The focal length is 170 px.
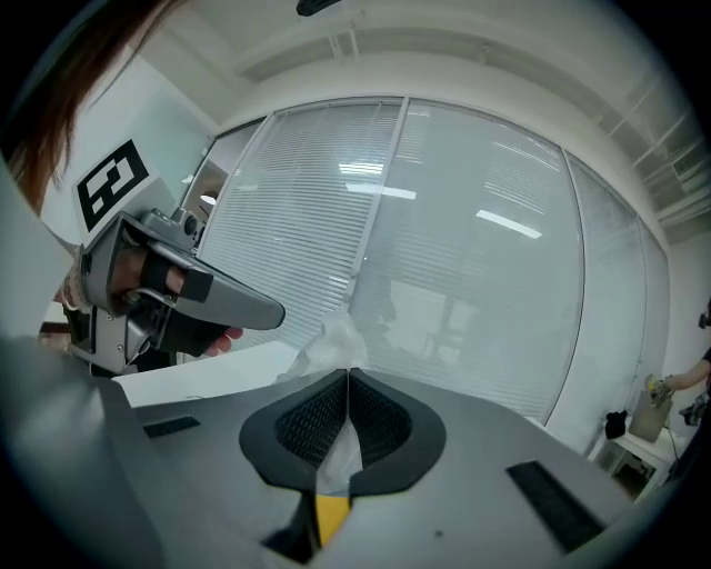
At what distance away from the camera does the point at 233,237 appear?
80.1cm

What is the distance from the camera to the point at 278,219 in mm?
748

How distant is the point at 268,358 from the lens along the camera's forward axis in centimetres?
49.0

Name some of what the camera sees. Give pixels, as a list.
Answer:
- crumpled white paper (324, 346)

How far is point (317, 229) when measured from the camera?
2.278 ft

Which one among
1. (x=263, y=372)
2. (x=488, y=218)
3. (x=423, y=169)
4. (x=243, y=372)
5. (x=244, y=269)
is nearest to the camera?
(x=243, y=372)

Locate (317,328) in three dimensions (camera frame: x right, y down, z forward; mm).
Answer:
(-152, 175, 642)

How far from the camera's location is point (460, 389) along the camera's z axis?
1.633 ft

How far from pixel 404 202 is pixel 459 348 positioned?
0.594 meters

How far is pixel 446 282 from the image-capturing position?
0.560m

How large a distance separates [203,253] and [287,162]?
30.05 inches

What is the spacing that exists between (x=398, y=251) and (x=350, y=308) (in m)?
0.280

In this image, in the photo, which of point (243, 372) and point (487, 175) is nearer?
point (243, 372)

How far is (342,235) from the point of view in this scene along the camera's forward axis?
666 mm

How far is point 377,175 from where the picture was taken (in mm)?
667

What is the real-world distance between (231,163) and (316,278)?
152.3 cm

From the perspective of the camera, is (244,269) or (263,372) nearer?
(263,372)

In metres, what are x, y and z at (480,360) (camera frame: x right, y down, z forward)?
(0.453, 0.278, 0.496)
